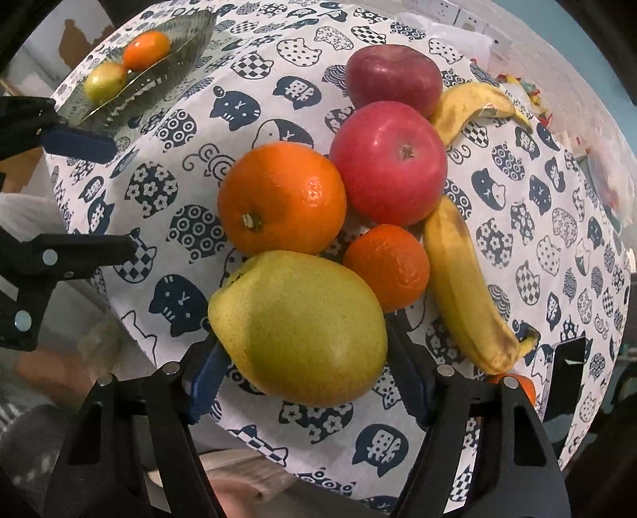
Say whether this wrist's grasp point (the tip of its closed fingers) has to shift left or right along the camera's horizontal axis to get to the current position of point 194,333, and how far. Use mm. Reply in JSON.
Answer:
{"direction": "left", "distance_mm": 69}

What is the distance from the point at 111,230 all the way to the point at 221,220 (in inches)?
4.07

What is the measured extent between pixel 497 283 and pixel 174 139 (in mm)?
274

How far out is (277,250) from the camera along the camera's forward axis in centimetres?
9.8

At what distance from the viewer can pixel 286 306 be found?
3.13 inches

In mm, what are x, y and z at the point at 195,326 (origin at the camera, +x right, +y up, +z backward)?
(-68, -41, -133)

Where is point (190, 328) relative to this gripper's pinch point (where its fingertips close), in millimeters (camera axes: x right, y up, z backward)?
(-72, -6, -2)

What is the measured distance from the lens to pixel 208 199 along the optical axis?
0.15 metres

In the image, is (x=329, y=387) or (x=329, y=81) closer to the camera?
(x=329, y=387)

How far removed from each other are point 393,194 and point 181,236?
13.1 cm

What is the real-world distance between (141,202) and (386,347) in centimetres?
17.8

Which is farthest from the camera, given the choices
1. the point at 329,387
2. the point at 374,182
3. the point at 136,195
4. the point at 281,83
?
the point at 281,83

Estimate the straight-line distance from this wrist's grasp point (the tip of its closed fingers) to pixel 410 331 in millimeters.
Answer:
68

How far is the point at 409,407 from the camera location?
7.2 cm

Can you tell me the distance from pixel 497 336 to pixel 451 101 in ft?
0.58

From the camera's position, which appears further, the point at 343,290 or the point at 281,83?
the point at 281,83

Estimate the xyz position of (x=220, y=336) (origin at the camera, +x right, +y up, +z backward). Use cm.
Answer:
(-3.3, -2.9, -8.6)

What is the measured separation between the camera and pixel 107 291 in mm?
130

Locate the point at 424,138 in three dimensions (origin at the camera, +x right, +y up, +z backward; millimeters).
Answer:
(61, 62, -106)

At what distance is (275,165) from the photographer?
10.4 centimetres

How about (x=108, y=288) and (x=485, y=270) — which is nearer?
(x=108, y=288)

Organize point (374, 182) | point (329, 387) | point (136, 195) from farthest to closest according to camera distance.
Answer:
point (136, 195), point (374, 182), point (329, 387)

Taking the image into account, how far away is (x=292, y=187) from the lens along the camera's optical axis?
0.337 ft

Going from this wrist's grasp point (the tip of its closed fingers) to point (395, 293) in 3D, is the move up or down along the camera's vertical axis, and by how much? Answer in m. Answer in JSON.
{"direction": "up", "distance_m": 0.019}

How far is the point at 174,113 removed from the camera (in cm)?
15.1

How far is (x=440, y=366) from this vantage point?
0.07m

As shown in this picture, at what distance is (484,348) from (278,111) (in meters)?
0.22
